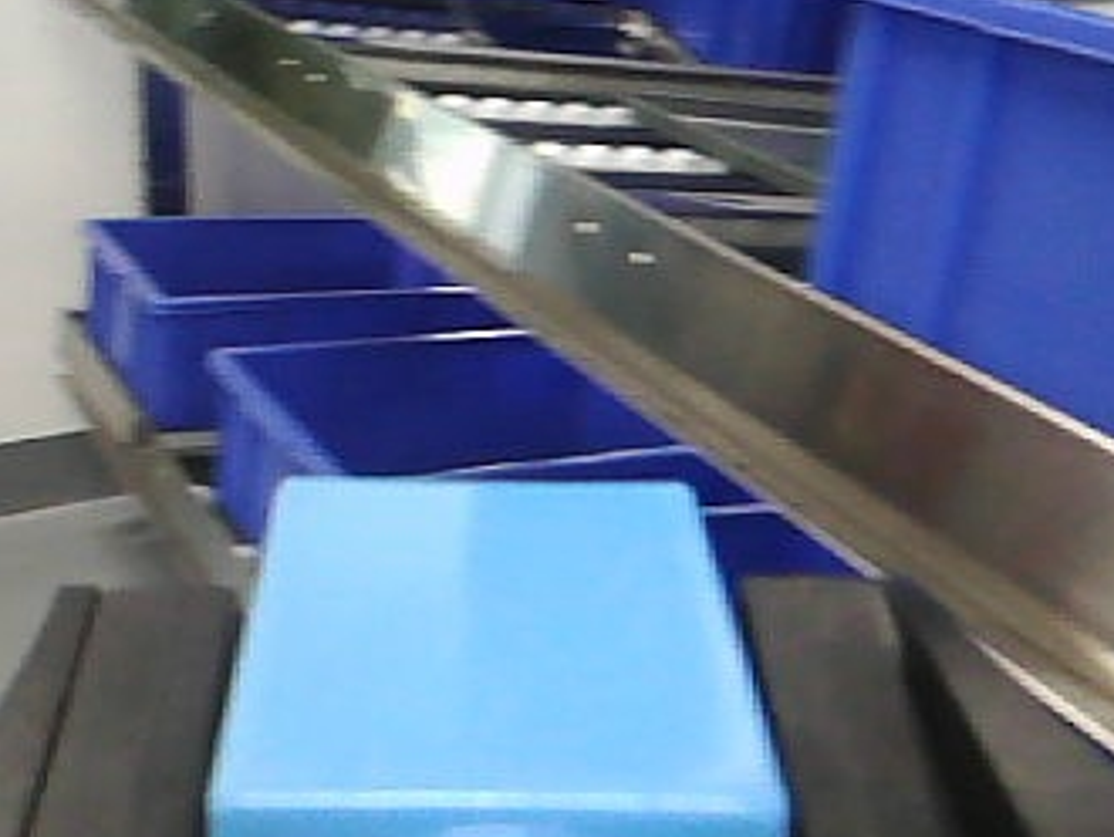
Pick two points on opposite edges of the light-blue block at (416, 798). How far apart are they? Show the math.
Real span ~ 3.0 cm
Endpoints: (210, 798), (784, 798)
Apparent span = 784 - 210 = 574 px
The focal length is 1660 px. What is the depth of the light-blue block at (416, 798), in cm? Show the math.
Depth = focal length * real span / apparent span = 1660 * 3.0 / 574 = 8.7 cm
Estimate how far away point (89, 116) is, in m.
2.174
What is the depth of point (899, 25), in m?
0.742
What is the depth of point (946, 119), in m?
0.723
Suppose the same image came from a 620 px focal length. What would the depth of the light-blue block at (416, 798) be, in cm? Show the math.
Depth = focal length * real span / apparent span = 620 * 3.0 / 574 = 3.2 cm
